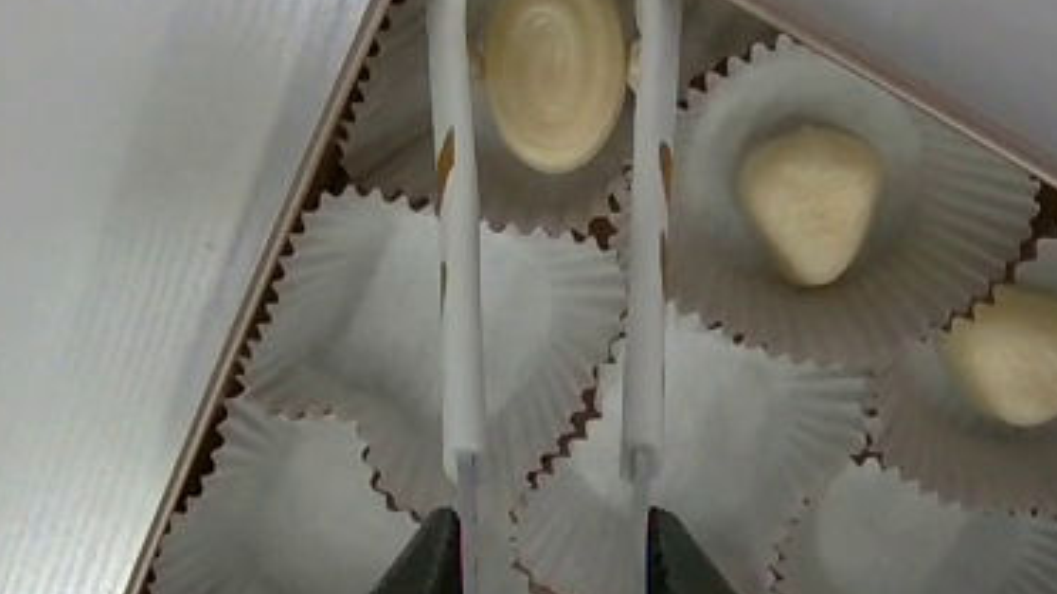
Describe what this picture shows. A two-fingered gripper reaches into a box of pleated cups, some empty and some holding small cream-coloured pieces, with one piece between its white fingers.
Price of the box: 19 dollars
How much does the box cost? The box costs 19 dollars.
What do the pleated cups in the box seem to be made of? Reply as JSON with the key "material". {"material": "paper"}
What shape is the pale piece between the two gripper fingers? It is a smooth oval.
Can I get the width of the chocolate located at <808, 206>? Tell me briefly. Looks like 1.1 inches.
